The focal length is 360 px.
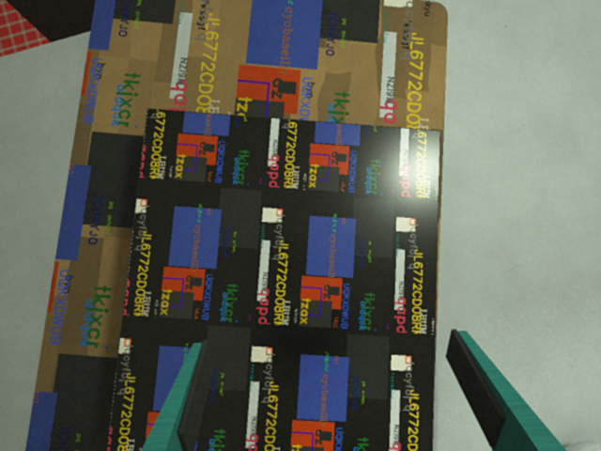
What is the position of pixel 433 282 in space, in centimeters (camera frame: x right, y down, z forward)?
(9.3, 4.0, 25.0)

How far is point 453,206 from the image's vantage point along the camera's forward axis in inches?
11.90

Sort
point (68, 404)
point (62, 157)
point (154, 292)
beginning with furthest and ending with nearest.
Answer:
point (62, 157)
point (68, 404)
point (154, 292)

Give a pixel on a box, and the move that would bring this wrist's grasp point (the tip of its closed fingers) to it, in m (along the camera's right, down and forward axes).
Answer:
(284, 283), offset (-0.022, -0.004, 0.120)

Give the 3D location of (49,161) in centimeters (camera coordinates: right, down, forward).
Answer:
(-20.8, -5.3, 29.6)

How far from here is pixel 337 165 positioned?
0.257 meters

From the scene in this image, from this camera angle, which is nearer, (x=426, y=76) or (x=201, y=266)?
(x=201, y=266)

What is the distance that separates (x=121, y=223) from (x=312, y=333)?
17.7 centimetres

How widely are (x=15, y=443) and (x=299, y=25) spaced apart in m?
0.405

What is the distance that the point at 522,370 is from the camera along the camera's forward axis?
0.289 metres

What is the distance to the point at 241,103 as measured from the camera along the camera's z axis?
1.001ft

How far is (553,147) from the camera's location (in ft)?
1.020

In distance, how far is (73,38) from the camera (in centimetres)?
30.8

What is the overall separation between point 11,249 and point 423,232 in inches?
12.65

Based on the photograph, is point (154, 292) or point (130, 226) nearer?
point (154, 292)

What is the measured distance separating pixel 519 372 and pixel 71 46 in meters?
0.462

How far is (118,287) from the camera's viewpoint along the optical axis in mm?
285

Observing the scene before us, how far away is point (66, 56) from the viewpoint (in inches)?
12.07
